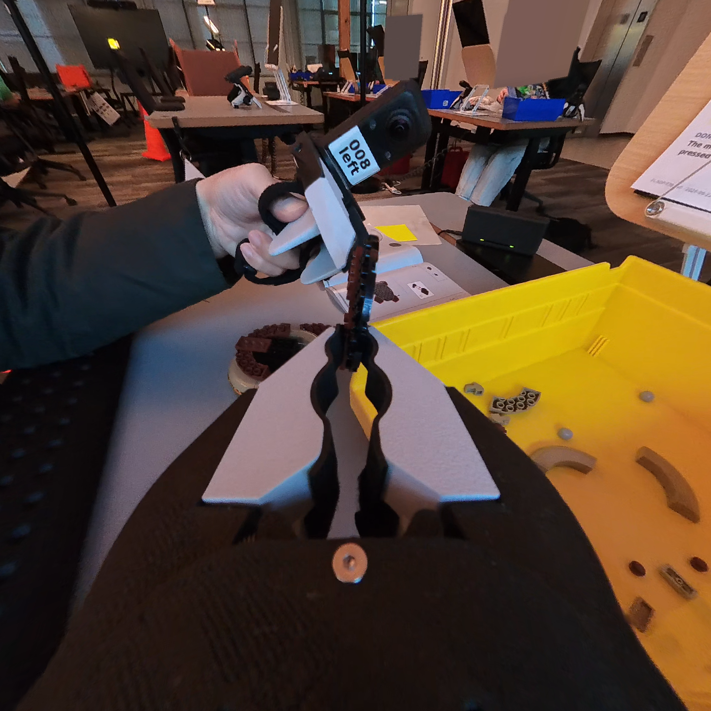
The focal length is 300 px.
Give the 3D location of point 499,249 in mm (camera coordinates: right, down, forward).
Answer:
(253, -187, 525)

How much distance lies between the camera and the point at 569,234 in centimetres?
211.4

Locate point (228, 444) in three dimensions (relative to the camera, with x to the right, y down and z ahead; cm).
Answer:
(-3.2, 2.3, 7.6)

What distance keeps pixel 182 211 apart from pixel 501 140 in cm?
239.4

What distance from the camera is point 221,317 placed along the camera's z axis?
0.382 m

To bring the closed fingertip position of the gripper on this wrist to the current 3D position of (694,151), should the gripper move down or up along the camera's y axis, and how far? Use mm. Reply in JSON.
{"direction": "up", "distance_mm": 161}

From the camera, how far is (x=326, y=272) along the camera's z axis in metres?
0.206

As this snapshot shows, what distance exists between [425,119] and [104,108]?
6.793 meters

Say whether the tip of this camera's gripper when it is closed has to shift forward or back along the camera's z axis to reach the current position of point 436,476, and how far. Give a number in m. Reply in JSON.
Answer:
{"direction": "back", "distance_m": 0.085}

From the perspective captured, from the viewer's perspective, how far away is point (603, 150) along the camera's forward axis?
455.7 centimetres

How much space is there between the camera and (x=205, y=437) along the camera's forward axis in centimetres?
7.8

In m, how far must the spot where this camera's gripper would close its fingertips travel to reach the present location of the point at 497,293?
0.146

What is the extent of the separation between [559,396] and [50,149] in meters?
5.627

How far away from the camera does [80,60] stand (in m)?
4.487

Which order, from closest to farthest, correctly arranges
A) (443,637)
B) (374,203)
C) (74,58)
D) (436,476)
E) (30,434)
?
(443,637) < (436,476) < (30,434) < (374,203) < (74,58)

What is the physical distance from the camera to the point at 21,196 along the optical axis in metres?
2.487

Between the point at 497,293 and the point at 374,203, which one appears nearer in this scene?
the point at 497,293

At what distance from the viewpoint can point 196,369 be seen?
0.316 m

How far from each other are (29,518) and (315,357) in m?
0.233

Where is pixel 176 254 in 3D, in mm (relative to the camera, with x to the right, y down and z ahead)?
(-154, -87, 257)

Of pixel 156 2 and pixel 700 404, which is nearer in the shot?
pixel 700 404

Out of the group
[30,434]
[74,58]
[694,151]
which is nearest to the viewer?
[30,434]

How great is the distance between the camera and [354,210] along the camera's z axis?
0.728 ft

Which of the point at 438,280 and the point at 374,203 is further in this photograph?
the point at 374,203

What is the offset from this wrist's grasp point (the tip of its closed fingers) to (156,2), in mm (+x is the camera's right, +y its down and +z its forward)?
(-3137, -5548, 4550)

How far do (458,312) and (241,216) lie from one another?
18.8cm

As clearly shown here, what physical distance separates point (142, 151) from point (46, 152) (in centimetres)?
105.4
